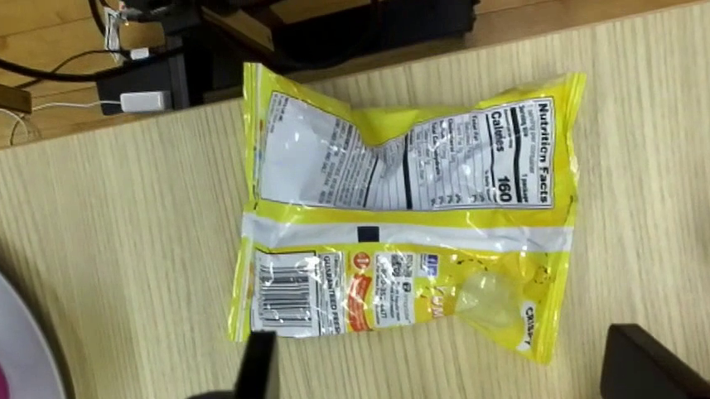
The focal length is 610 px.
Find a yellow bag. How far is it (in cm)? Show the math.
Location: (409, 232)
Opposite edges: (248, 198), (574, 219)
Size in pixels = sqrt((574 - 248)^2 + (219 - 198)^2) = 327 px
True size ≈ 14.7 cm
Distance = focal length * true size / size in pixels = 610 * 14.7 / 327 = 27.4 cm
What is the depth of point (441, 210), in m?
0.266
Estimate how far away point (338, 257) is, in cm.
27.7
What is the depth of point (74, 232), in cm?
33.8
